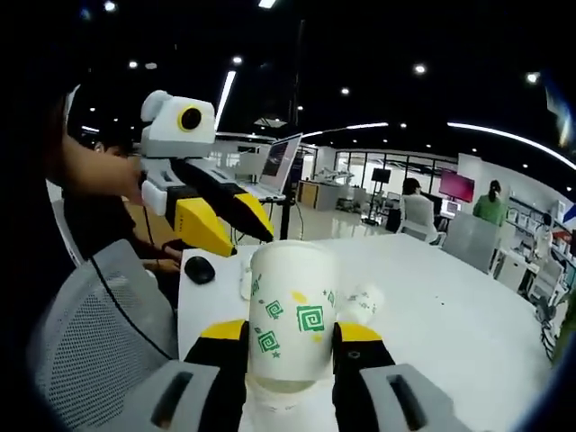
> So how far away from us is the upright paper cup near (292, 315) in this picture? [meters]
0.09m.
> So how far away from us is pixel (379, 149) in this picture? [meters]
4.91m.
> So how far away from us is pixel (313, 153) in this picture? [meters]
5.54m.
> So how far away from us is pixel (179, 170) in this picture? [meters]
0.16m.
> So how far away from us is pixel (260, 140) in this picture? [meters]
5.50m.
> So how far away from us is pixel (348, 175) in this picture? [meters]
4.93m.
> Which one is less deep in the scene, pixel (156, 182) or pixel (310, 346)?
Pixel (310, 346).
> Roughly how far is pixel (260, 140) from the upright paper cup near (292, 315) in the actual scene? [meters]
6.22m.
